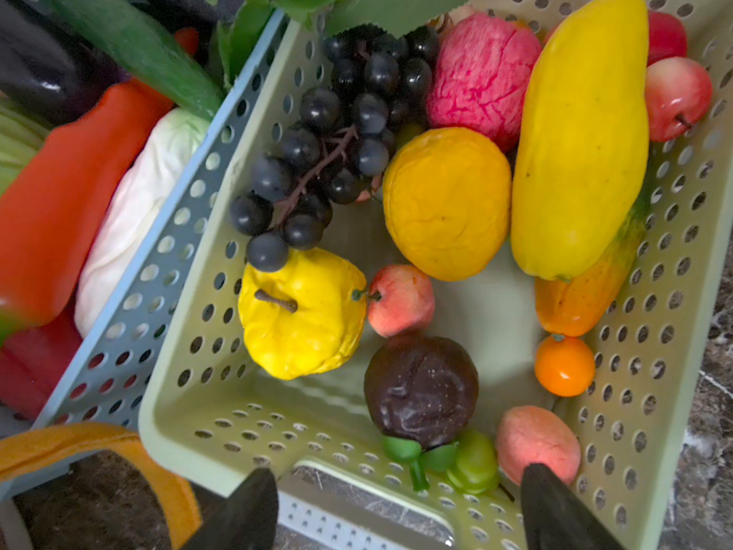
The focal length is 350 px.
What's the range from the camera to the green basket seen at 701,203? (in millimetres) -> 148
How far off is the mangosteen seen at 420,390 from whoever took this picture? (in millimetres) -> 163
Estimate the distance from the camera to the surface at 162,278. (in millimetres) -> 188
